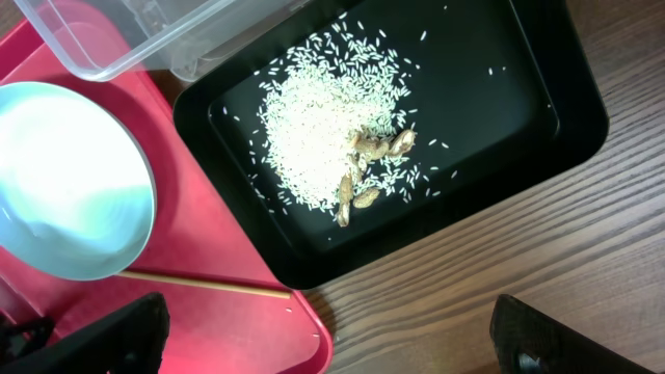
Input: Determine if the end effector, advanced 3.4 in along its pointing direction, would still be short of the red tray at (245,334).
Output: yes
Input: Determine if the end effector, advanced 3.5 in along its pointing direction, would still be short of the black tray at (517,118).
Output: yes
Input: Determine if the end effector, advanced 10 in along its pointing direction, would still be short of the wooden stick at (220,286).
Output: no
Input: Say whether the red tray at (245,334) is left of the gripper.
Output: yes
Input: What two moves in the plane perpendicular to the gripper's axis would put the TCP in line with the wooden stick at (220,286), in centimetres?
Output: 11.0 cm to the left; 15.9 cm down
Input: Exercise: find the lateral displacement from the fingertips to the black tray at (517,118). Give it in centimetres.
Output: 14.8 cm to the right
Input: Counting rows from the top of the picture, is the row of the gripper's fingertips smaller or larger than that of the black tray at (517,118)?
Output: larger
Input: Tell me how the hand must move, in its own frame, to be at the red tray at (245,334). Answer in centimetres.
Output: 8.9 cm to the left; 21.7 cm down; 18.5 cm forward
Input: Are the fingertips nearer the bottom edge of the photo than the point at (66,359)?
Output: no
